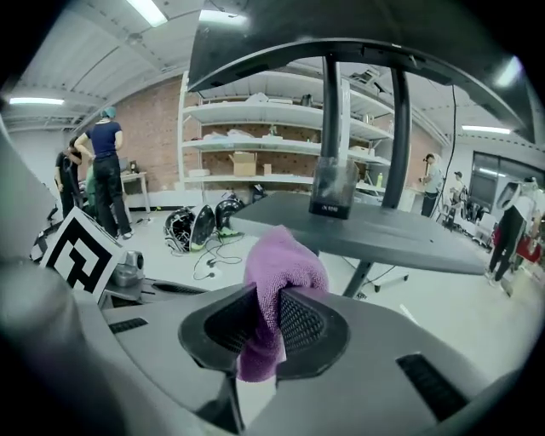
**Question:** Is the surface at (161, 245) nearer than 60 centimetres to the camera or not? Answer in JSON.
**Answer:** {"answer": false}

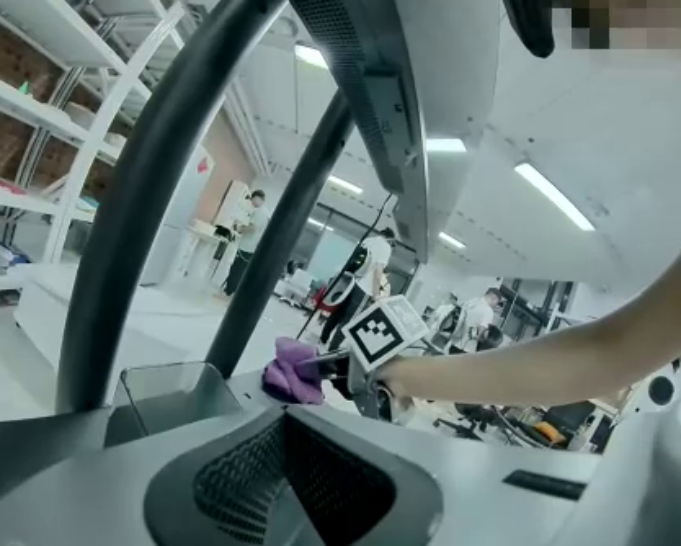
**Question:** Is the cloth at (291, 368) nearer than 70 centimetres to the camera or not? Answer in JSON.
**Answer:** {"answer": true}

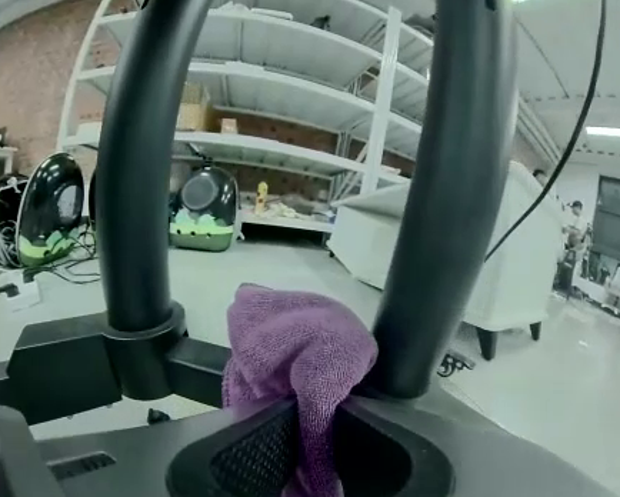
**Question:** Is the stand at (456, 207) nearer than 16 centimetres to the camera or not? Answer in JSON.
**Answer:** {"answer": true}

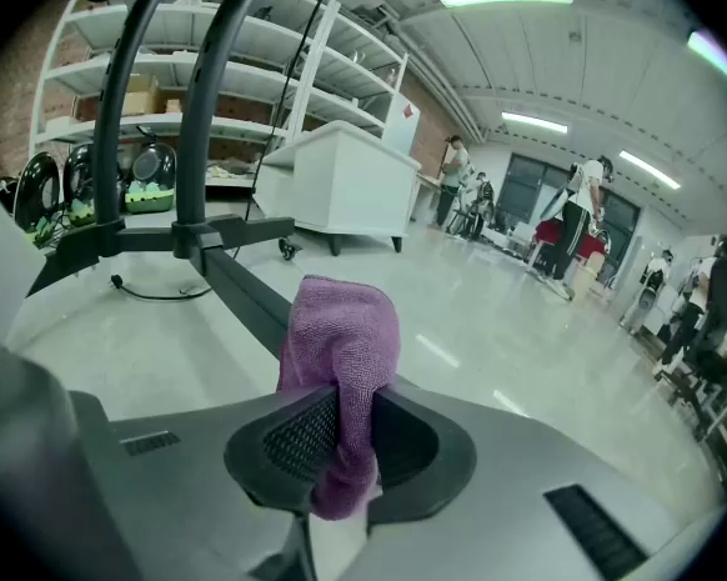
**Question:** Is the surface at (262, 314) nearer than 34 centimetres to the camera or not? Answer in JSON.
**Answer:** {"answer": true}

